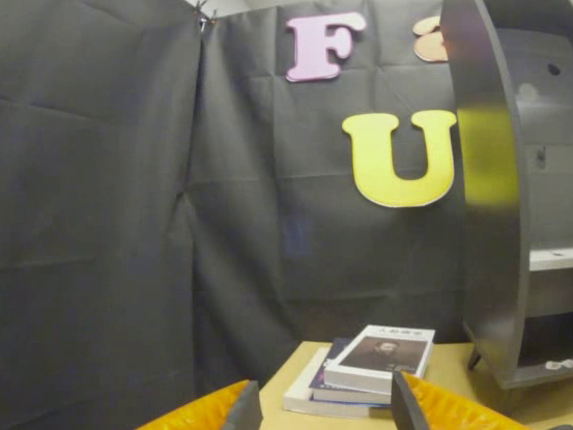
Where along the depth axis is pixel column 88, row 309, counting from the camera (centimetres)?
19.3 cm
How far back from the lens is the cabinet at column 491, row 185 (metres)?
0.133 m
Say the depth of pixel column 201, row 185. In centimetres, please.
27.7 cm
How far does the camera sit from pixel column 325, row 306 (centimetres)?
25.7 cm
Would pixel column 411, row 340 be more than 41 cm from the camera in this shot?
No
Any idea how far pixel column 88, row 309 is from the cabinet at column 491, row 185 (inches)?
10.2 in
